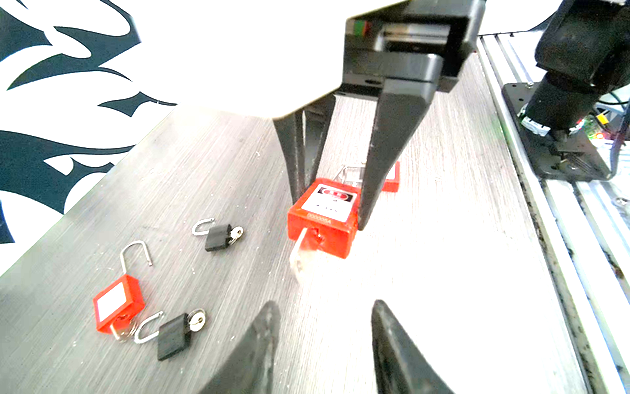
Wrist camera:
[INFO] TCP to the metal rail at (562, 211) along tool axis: 15.0cm
